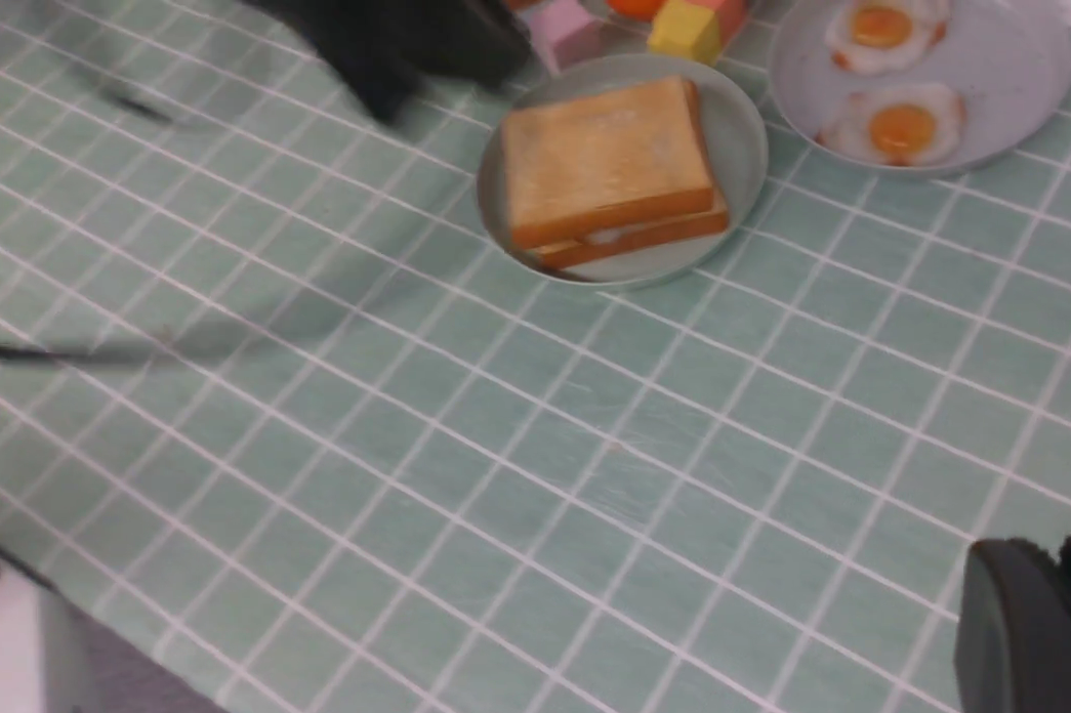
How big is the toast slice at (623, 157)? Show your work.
Real size ≈ 11.8 cm
Edge pixels: (506, 182), (703, 141)
Size in the image = √((703 - 506)² + (182 - 141)²) = 201 px
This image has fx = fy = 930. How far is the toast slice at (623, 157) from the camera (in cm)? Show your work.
Depth = focal length × real size / size in the image = 930 × 11.8 / 201 = 54.6 cm
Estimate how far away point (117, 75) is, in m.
0.735
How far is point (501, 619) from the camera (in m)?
0.472
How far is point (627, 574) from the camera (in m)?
0.475
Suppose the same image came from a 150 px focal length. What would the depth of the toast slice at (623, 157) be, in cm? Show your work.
Depth = focal length × real size / size in the image = 150 × 11.8 / 201 = 8.8 cm
